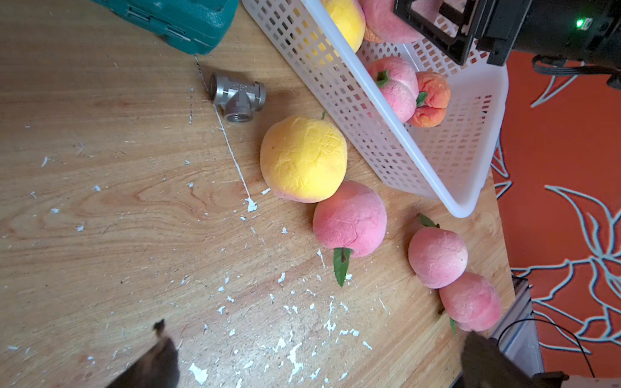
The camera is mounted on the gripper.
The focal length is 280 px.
Q1. which is nearer, pixel (33,13) or pixel (421,285)
A: pixel (421,285) B: pixel (33,13)
A1. B

Q2. How long would a straight line from pixel (421,285) to pixel (323,138) be?
A: 211mm B: 420mm C: 298mm D: 150mm
A2. C

Q3. Depth to pixel (476,237), please.
A: 531mm B: 301mm C: 936mm D: 1649mm
A3. A

